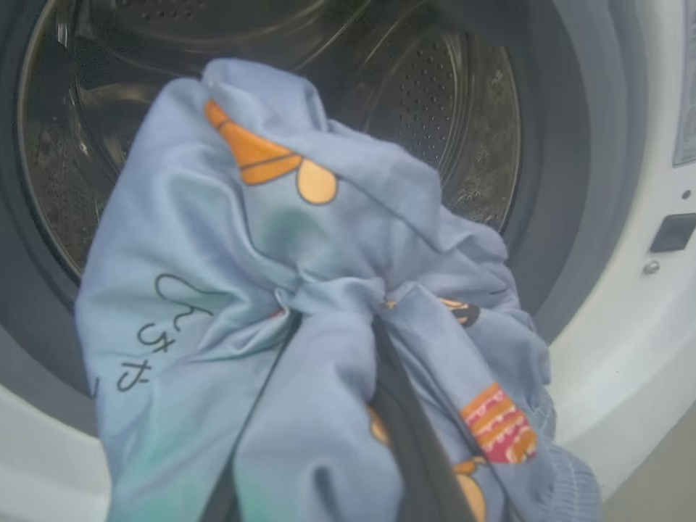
Of the point at (621, 375) and the point at (79, 154), the camera is farther from the point at (79, 154).
The point at (80, 199) appears at a camera distance of 0.332 m.
The straight-line distance between the point at (587, 365) and the point at (79, 154) is 0.458 m.
The distance from the point at (57, 111) to the point at (621, 375) is 0.485 m.
Of the two, the point at (587, 365) and the point at (57, 111), the farther is the point at (57, 111).
